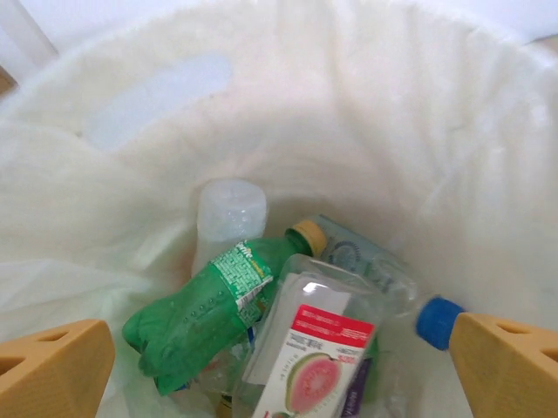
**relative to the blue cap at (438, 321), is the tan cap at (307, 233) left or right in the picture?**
left

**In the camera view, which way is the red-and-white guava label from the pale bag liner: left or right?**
left

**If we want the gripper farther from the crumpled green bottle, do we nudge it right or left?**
right

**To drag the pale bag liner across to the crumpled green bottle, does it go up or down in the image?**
down

